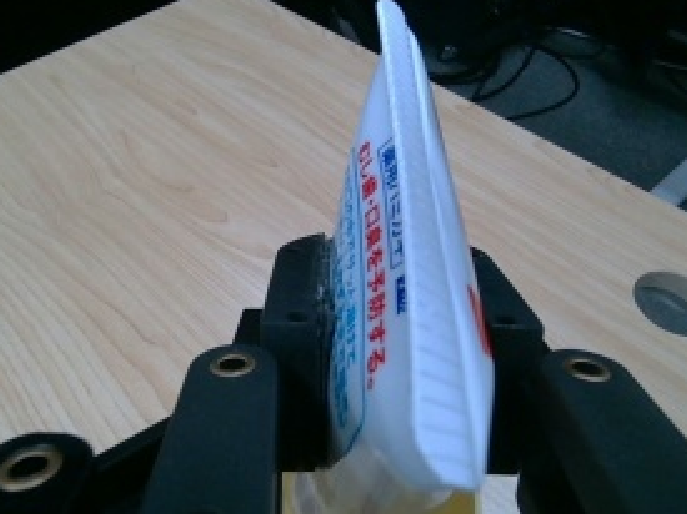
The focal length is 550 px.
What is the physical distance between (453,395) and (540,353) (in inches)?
1.01

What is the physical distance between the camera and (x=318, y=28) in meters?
0.549

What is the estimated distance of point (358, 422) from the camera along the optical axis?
69mm

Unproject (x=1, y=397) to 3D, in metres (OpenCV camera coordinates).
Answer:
(-0.189, 0.078, 0.293)

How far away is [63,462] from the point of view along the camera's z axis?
0.059 m

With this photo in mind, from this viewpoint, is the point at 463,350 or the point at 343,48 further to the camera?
the point at 343,48

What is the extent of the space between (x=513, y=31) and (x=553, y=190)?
1404 mm

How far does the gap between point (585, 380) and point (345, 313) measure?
0.110 ft

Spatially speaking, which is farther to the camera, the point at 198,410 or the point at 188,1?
the point at 188,1

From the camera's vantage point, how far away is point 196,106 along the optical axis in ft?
1.526

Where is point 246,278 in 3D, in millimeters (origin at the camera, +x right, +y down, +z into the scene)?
(-63, 14, 348)

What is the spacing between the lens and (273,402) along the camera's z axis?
6.6cm

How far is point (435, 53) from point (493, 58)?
170 millimetres

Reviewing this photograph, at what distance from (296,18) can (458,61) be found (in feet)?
3.856

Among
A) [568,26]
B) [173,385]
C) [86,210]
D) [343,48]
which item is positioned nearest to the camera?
[173,385]

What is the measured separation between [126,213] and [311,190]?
13.3 cm

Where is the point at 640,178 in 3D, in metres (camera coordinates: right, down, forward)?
(0.732, -0.194, 1.346)

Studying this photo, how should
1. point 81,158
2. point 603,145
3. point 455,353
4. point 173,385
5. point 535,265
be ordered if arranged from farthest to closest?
point 603,145
point 81,158
point 535,265
point 173,385
point 455,353

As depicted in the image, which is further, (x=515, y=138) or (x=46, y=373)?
(x=515, y=138)

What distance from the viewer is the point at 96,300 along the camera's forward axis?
13.19 inches

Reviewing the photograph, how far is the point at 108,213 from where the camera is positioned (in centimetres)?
38.2

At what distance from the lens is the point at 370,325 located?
7.2 cm

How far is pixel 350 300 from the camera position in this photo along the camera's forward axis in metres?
0.079
